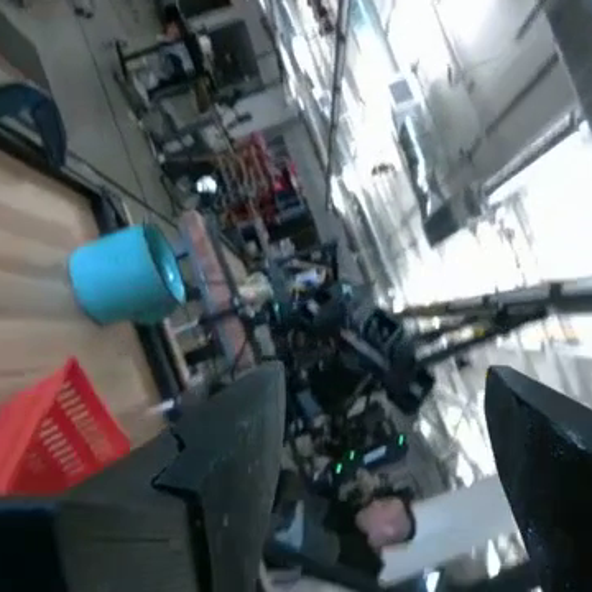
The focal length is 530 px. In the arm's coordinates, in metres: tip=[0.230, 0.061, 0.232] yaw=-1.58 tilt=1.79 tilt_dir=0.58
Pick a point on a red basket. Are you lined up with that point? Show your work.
Red basket: at (53, 438)
Where the gripper would land if lowered straight down: left of the image
Offset right in the image ~ -0.088 m (measured in the arm's xy plane; from this camera angle, the point appears right of the landing spot)
Offset up in the image ~ 0.312 m
Image right, in the arm's axes = (cos(yaw), sin(yaw)) = (cos(-1.58), sin(-1.58)) = (-0.009, -1.000)
Image up, in the arm's axes = (-sin(yaw), cos(yaw)) = (1.000, -0.009)
Move = offset right * image right + offset up * image up = -0.088 * (-0.009, -1.000) + 0.312 * (1.000, -0.009) = (0.313, 0.085) m
Target = tip + move = (0.230, 0.061) + (0.313, 0.085) = (0.543, 0.146) m
Distance to move = sqrt(0.313**2 + 0.085**2) = 0.324 m
Lined up (within 0.02 m)? 0.324 >= 0.02, so no
